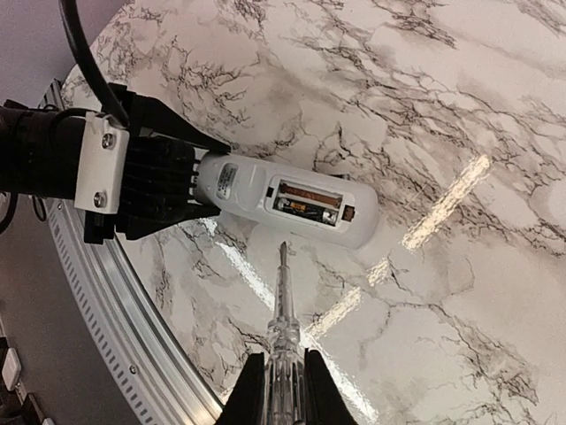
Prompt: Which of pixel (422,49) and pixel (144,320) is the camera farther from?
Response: pixel (144,320)

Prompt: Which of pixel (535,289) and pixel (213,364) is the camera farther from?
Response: pixel (213,364)

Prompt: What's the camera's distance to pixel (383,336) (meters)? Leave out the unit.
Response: 0.206

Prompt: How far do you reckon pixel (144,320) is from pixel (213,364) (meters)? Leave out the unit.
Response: 0.096

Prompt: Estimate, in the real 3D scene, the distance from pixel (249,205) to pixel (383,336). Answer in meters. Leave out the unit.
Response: 0.139

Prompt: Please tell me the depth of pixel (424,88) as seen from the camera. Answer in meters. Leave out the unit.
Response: 0.220

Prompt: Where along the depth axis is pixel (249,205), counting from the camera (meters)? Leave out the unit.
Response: 0.215

